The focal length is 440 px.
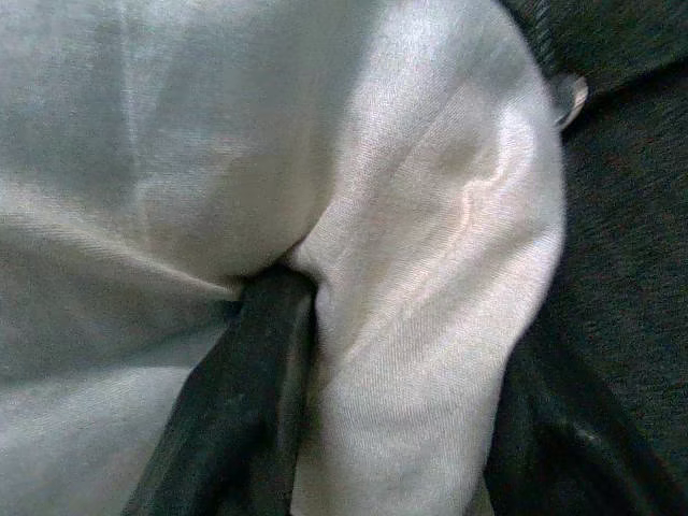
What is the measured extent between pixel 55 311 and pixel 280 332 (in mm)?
37

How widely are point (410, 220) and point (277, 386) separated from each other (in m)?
0.034

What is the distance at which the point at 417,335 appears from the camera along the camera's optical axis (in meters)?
0.072

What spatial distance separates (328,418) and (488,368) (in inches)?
1.11

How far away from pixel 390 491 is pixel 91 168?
6.6 centimetres

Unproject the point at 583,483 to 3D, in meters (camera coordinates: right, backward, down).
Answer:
(0.031, -0.056, 0.029)

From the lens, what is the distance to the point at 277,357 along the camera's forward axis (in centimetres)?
6.6

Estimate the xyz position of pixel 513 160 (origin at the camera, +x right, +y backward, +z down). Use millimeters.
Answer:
(26, -69, -14)

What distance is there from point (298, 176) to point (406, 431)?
44mm

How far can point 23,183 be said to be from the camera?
61 mm

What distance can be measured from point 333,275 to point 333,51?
0.036m

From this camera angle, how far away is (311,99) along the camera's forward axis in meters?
0.067

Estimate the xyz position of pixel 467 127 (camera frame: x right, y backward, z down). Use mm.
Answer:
(19, -69, -20)

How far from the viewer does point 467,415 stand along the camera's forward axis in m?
0.066

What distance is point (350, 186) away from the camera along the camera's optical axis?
0.240ft

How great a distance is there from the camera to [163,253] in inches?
2.79

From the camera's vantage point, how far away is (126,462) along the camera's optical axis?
0.240ft

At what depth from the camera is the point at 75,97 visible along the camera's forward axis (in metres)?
0.060
